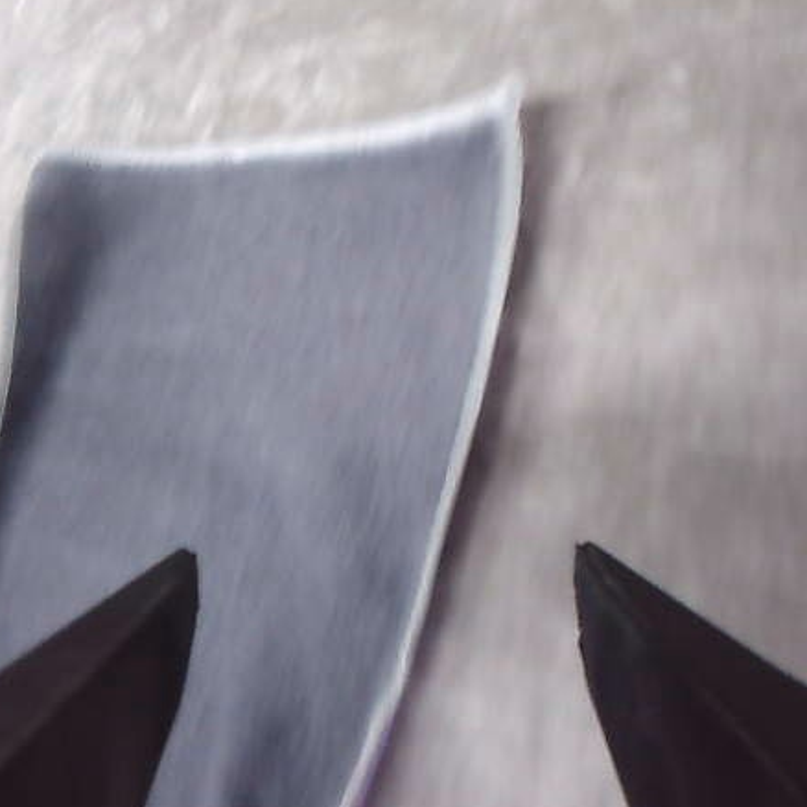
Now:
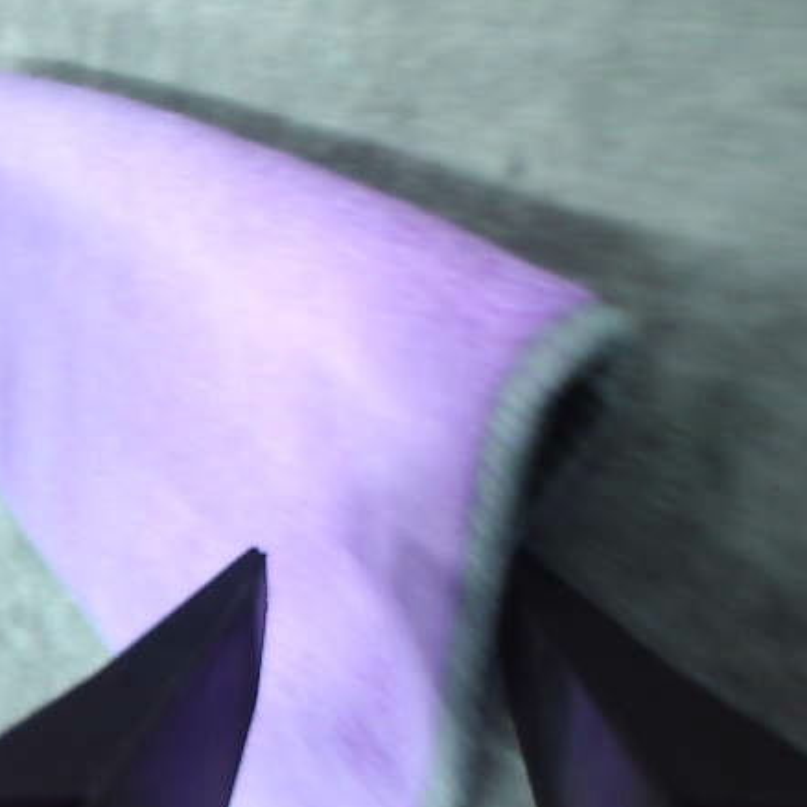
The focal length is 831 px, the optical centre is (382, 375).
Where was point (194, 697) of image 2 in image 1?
on the gripper
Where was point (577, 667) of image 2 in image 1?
on the gripper
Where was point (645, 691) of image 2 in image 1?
on the gripper
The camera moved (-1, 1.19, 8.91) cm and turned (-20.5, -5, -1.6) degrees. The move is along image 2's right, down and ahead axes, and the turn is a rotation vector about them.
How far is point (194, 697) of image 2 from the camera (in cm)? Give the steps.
Same point in image 1: it moves with the camera, so can't triangulate
Estimated depth ≈ 8.7 cm
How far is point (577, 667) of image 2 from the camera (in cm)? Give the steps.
Same point in image 1: it moves with the camera, so can't triangulate
Estimated depth ≈ 8.8 cm
